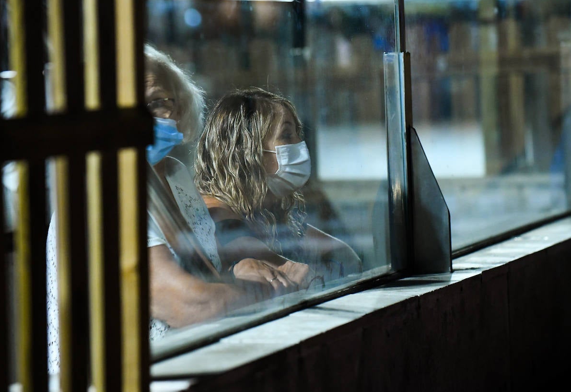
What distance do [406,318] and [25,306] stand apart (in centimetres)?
254

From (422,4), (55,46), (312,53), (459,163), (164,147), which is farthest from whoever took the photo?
(459,163)

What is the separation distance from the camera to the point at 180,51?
556 centimetres

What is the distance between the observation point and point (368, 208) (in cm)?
732

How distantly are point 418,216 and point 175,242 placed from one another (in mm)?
1883

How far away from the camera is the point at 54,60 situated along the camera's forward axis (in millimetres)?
3928

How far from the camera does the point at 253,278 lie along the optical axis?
5951 mm

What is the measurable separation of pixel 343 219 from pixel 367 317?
4.31 ft

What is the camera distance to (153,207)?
537 cm

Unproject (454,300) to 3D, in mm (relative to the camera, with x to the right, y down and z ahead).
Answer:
(646, 397, 6724)

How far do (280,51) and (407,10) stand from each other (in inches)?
40.9

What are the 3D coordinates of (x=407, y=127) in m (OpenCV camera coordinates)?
(0.49, -0.28, 7.16)

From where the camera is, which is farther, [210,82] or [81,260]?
[210,82]

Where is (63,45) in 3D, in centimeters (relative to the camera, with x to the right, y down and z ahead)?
(-49, -33, 388)

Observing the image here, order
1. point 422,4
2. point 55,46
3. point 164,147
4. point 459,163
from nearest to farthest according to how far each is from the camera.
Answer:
point 55,46, point 164,147, point 422,4, point 459,163

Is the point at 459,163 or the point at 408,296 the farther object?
the point at 459,163

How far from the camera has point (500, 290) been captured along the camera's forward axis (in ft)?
24.1

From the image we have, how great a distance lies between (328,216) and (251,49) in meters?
0.84

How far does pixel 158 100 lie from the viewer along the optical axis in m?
5.54

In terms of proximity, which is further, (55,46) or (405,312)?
(405,312)

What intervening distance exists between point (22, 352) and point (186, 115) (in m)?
1.95

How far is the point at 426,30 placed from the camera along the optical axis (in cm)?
822

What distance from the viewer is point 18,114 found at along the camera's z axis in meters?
3.75
